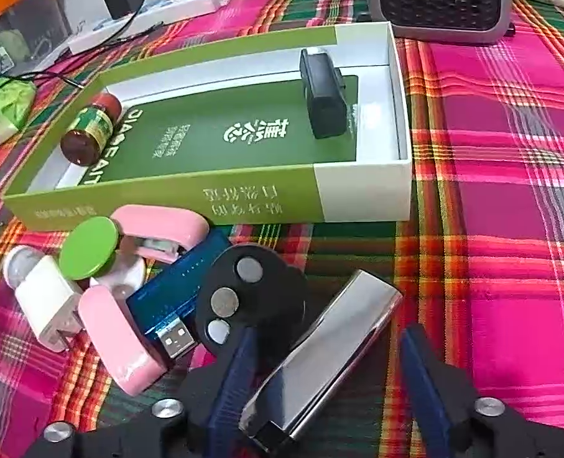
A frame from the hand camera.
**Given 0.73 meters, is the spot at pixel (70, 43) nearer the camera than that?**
yep

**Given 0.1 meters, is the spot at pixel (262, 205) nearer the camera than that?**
nope

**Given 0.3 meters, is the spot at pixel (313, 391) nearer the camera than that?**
yep

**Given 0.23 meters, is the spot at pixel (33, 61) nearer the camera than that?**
nope

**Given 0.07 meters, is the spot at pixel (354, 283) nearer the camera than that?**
nope

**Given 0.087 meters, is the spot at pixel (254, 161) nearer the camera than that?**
nope

